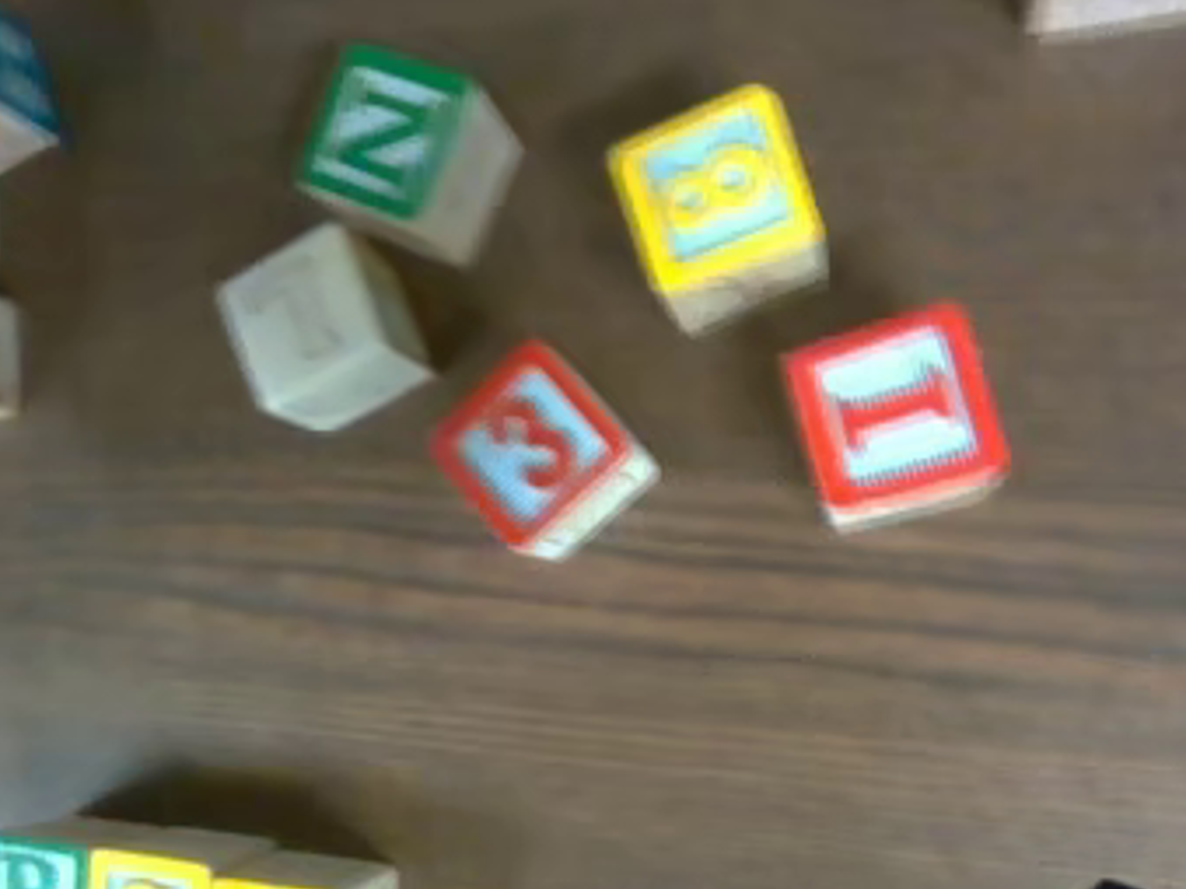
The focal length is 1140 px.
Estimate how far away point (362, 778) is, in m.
0.26
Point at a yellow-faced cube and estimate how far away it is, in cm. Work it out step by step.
Location: (715, 194)
Opposite edges: (683, 117), (762, 300)
Size in the image = √((762 − 683)² + (300 − 117)²) = 199 px
Actual size ≈ 3.7 cm
Depth = focal length × actual size / size in the image = 1140 × 3.7 / 199 = 21.2 cm
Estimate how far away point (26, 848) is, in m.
0.25
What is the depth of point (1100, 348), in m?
0.21
